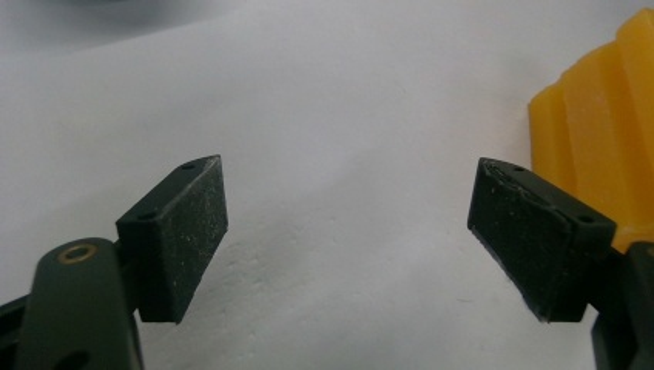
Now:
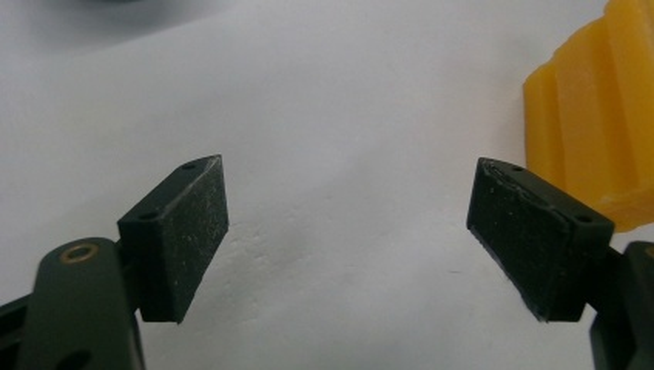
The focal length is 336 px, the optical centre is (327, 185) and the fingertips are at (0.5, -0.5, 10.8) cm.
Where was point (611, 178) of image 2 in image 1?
[631, 207]
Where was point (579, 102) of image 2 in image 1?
[592, 126]
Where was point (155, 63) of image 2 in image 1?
[149, 65]
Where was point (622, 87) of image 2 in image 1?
[640, 114]
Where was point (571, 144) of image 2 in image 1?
[584, 169]
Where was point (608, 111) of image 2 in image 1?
[625, 138]
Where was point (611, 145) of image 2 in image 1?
[630, 174]
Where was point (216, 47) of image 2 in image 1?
[216, 50]
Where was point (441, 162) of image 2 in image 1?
[446, 179]
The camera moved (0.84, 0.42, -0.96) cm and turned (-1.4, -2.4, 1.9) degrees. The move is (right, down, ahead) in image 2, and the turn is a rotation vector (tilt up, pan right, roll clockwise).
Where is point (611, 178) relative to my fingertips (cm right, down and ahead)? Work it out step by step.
Match in image 1: (631, 207)
Lens distortion: small
With the camera's turn undone = (631, 207) rotated by (1.4, 2.4, -1.9) degrees = (658, 189)
Shift in x = 658 - 611 = 47 px
Pixels from centre = 658 - 327 = 331 px
Depth = (focal length * move right - pixels from centre * move ahead) / shift = (336 * 0.84 - 331 * (-0.96)) / 47 = (282.24 - (-317.76)) / 47 = 600 / 47 = 12.8 cm
Right of the camera ~ 11.0 cm
Down from the camera ~ -0.3 cm
From the fingertips = (right, down, depth) - fingertips = (11.0, -0.3, 12.8) - (0.5, -0.5, 10.8) = (10.5, 0.2, 2.0) cm
If I closed now, would that point be between the fingertips? no
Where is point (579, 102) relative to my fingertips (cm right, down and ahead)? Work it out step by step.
Match in image 1: (592, 126)
Lens distortion: small
With the camera's turn undone = (592, 126) rotated by (1.4, 2.4, -1.9) degrees = (615, 106)
Shift in x = 615 - 579 = 36 px
Pixels from centre = 615 - 327 = 288 px
Depth = (focal length * move right - pixels from centre * move ahead) / shift = (336 * 0.84 - 288 * (-0.96)) / 36 = (282.24 - (-276.48)) / 36 = 558.72 / 36 = 15.5 cm
Right of the camera ~ 11.8 cm
Down from the camera ~ -3.9 cm
From the fingertips = (right, down, depth) - fingertips = (11.8, -3.9, 15.5) - (0.5, -0.5, 10.8) = (11.3, -3.4, 4.7) cm
If I closed now, would that point be between the fingertips? no
